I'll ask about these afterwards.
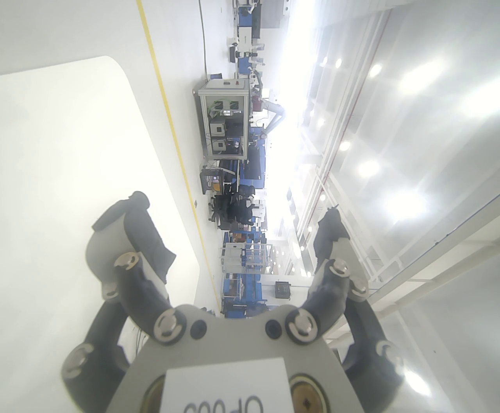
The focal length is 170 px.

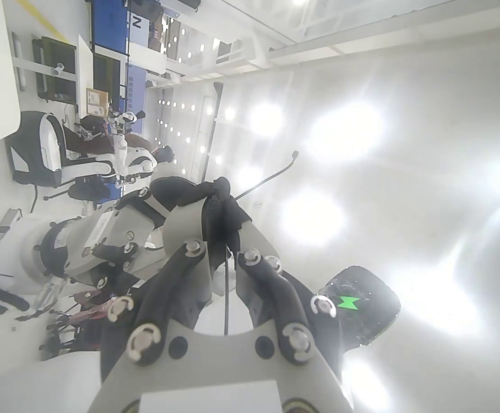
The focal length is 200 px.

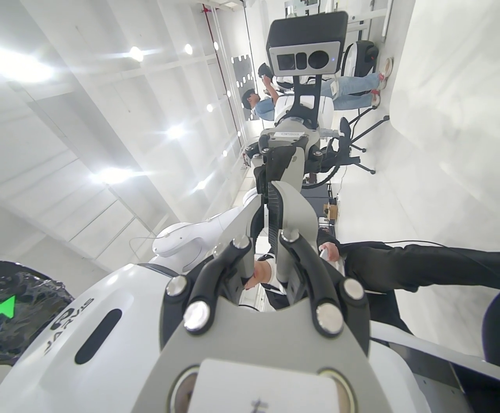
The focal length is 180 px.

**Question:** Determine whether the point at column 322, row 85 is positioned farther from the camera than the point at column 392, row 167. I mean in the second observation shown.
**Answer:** Yes

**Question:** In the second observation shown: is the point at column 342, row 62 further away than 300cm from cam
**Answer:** Yes

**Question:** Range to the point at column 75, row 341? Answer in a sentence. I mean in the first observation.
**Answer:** The distance between the camera and the point at column 75, row 341 comes out to 28cm.

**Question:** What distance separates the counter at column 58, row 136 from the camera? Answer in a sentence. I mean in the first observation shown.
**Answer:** From the lens, the counter at column 58, row 136 is about 25cm away.

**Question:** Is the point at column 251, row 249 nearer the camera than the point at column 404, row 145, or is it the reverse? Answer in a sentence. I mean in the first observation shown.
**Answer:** From the camera's viewpoint, the closer of the point at column 251, row 249 and the point at column 404, row 145 is the point at column 404, row 145.

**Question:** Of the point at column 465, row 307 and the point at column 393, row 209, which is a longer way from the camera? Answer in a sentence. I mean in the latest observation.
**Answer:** Measured from the camera, the farther of the point at column 465, row 307 and the point at column 393, row 209 is the point at column 393, row 209.

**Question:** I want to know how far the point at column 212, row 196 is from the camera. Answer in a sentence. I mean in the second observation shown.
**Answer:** Measured from the camera, the point at column 212, row 196 is 12cm away.

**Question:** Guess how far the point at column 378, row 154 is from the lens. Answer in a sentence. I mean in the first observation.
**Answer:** As far as I can tell, the point at column 378, row 154 is 476cm from the camera.

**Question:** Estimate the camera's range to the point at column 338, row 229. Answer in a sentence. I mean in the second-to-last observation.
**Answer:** The distance between the lens and the point at column 338, row 229 is 392cm.

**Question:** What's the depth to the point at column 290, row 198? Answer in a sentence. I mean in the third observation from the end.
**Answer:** The point at column 290, row 198 appears at a camera distance of 786cm.

